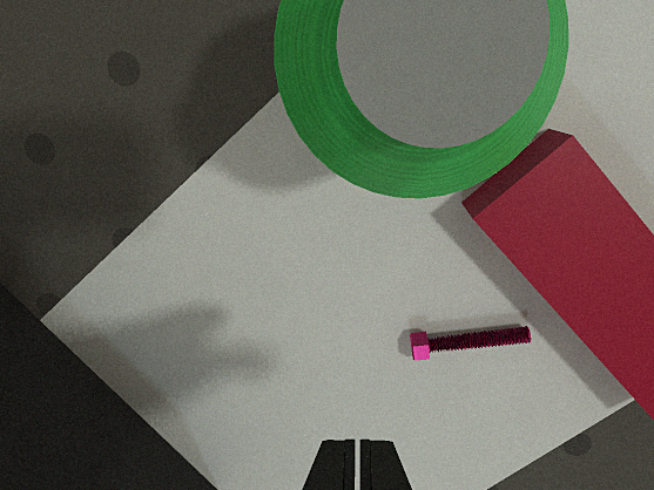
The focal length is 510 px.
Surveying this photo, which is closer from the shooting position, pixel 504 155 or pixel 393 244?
pixel 504 155

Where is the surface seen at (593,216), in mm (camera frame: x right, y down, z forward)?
(100, -11, 188)

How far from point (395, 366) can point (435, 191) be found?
145 millimetres

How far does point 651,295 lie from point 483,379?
0.083m

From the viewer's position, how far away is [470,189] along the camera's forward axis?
21.7 cm

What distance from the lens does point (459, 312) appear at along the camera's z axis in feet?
0.769

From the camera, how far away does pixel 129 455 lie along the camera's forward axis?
24.7cm

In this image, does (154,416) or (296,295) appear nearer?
(296,295)

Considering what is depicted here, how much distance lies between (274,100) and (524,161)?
0.103 m

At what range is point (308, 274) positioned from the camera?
23.6 centimetres

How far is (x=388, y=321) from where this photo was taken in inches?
9.41

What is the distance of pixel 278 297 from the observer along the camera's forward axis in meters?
0.240

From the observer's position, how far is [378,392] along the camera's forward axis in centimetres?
25.1

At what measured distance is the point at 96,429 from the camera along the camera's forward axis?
9.50 inches

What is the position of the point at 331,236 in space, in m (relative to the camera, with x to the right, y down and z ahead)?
(0.002, -0.004, 0.229)

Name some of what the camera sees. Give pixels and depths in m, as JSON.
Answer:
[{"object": "block", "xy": [605, 276], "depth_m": 0.195}, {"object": "bolt", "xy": [466, 341], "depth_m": 0.229}, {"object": "bottle", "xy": [419, 70], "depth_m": 0.074}]

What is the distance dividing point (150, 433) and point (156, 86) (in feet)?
0.560
